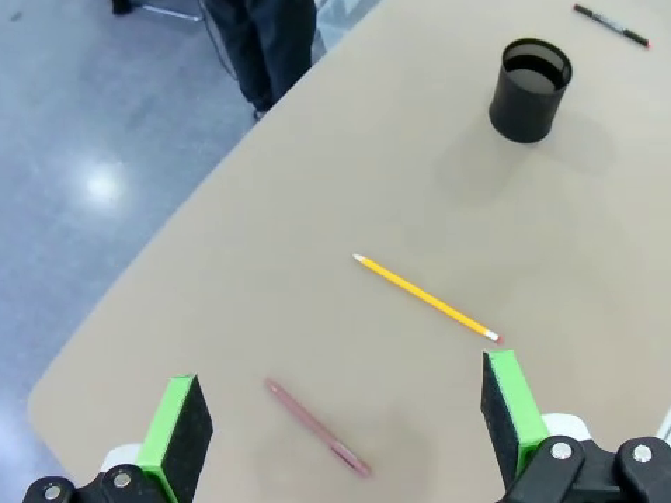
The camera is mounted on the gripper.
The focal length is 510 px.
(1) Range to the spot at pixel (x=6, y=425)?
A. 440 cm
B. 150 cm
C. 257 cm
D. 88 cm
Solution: B
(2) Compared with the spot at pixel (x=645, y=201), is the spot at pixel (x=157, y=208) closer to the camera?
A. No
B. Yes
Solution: A
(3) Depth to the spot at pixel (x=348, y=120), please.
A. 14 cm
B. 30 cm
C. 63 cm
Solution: C
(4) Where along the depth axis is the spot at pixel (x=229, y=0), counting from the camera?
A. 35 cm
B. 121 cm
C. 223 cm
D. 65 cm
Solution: B
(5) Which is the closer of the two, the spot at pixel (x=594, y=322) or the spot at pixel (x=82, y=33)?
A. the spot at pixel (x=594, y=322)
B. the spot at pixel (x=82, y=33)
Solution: A
